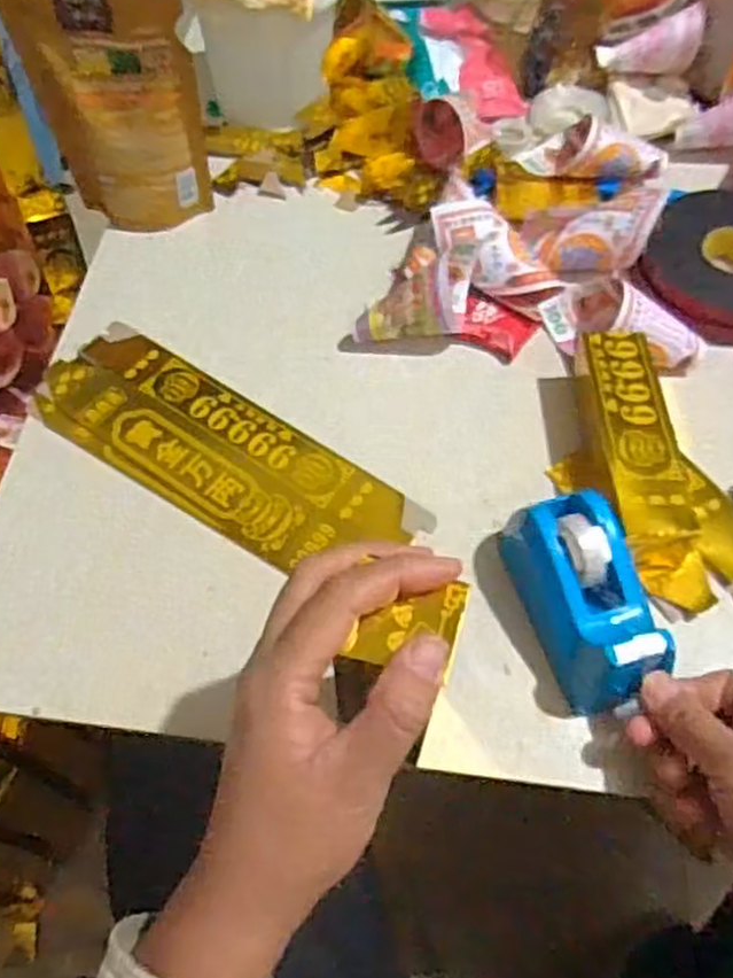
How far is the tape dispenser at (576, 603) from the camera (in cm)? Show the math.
Opposite edges: (542, 501), (632, 700)
Physical size ≈ 11.8 cm
Size in the image = √((632 - 542)² + (700 - 501)²) = 218 px
Focal length ≈ 800 px
Depth = focal length × physical size / size in the image = 800 × 11.8 / 218 = 43.3 cm
